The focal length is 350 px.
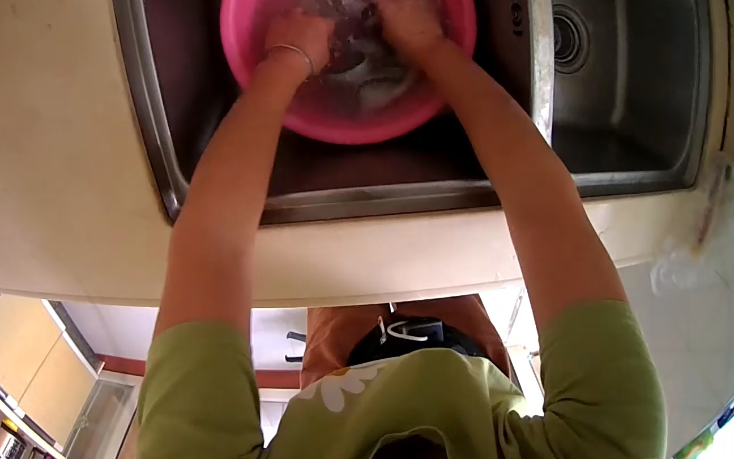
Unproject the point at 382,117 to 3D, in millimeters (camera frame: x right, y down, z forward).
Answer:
(21, -134, 408)

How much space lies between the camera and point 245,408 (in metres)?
0.184

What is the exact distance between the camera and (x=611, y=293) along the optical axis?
7.42 inches

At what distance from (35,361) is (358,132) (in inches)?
71.89

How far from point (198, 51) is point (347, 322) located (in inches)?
18.29

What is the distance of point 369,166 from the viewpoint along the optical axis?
1.411ft

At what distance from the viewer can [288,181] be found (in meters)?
0.401

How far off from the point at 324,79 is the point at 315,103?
34mm

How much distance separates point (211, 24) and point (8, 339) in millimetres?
1675

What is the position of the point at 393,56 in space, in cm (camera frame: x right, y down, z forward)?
(4.1, -21.6, 40.2)

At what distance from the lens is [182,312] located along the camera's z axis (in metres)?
0.206

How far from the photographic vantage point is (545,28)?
265mm

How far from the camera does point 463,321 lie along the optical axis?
573 millimetres

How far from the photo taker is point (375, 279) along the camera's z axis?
0.351 m

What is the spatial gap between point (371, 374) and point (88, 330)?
2.037m

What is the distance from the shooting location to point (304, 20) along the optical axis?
32.6cm

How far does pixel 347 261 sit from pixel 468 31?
298 millimetres

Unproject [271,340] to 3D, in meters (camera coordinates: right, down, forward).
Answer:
(-0.395, 0.479, 1.401)
